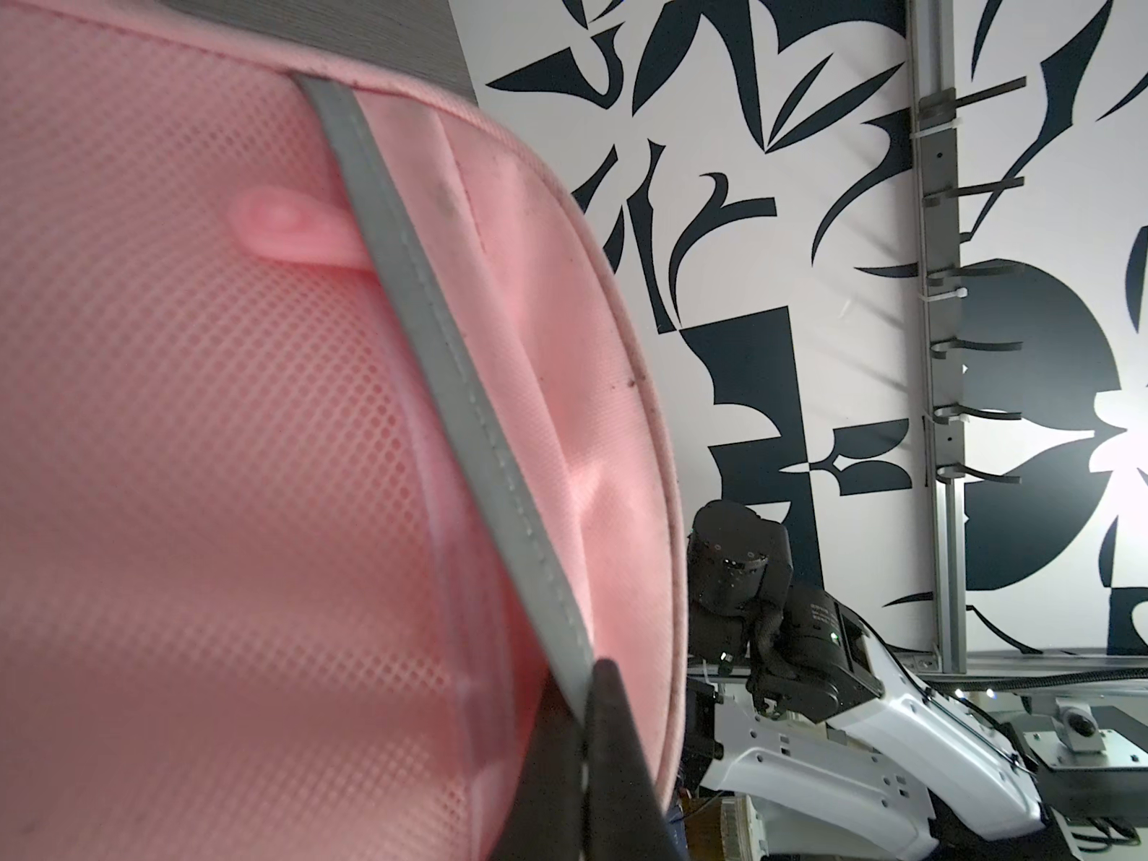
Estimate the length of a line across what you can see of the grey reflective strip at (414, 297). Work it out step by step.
Real size: about 10.5 cm
Edge pixels: (319, 79), (588, 692)
Size in pixels = sqrt((588 - 319)^2 + (692 - 79)^2) = 669 px
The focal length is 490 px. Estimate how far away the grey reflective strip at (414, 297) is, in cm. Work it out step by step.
Depth = focal length * real size / size in pixels = 490 * 10.5 / 669 = 7.7 cm
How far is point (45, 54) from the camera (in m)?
0.066
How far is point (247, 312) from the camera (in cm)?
7.1
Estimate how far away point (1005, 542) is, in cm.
63.4
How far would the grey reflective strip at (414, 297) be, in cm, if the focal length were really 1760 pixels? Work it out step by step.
Depth = focal length * real size / size in pixels = 1760 * 10.5 / 669 = 27.6 cm
